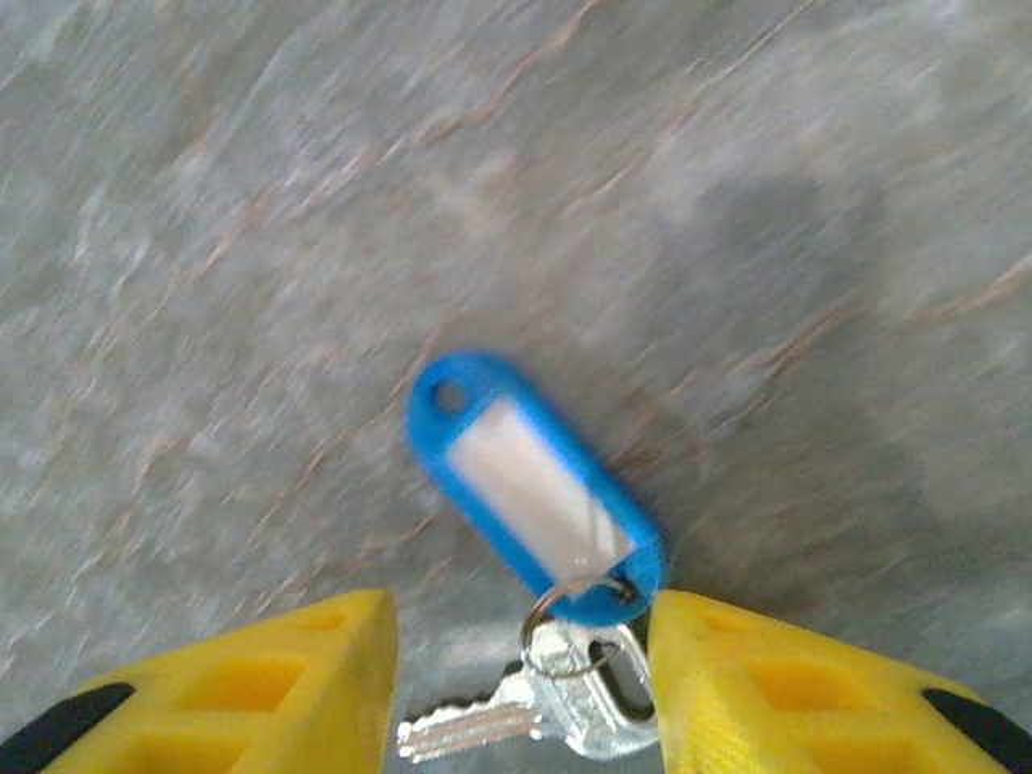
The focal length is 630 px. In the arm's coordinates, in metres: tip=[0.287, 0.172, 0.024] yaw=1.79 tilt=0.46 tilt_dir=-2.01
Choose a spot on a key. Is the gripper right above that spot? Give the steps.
Key: at (573, 716)
Where the gripper would land: (538, 600)
Offset right in the picture ≈ 0.006 m
Offset up in the picture ≈ -0.020 m
Picture right, in the arm's axes = (cos(yaw), sin(yaw)) = (cos(1.79), sin(1.79)) = (-0.217, 0.976)
Picture up, in the arm's axes = (-sin(yaw), cos(yaw)) = (-0.976, -0.217)
Move = offset right * picture right + offset up * picture up = 0.006 * (-0.217, 0.976) + (-0.020) * (-0.976, -0.217) = (0.018, 0.010) m
Target = tip + move = (0.287, 0.172) + (0.018, 0.010) = (0.305, 0.182) m
Length of the move = sqrt(0.018^2 + 0.010^2) = 0.021 m
Lined up (within 0.02 m)? 0.021 >= 0.02, so no
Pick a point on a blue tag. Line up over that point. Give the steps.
Blue tag: at (532, 484)
Where the gripper would land: (538, 600)
Offset right in the picture ≈ -0.001 m
Offset up in the picture ≈ 0.019 m
Picture right, in the arm's axes = (cos(yaw), sin(yaw)) = (cos(1.79), sin(1.79)) = (-0.217, 0.976)
Picture up, in the arm's axes = (-sin(yaw), cos(yaw)) = (-0.976, -0.217)
Move = offset right * picture right + offset up * picture up = -0.001 * (-0.217, 0.976) + 0.019 * (-0.976, -0.217) = (-0.018, -0.005) m
Target = tip + move = (0.287, 0.172) + (-0.018, -0.005) = (0.269, 0.167) m
Length of the move = sqrt((-0.018)^2 + (-0.005)^2) = 0.019 m
Lined up to begin with (within 0.02 m)? 0.019 < 0.02, so yes
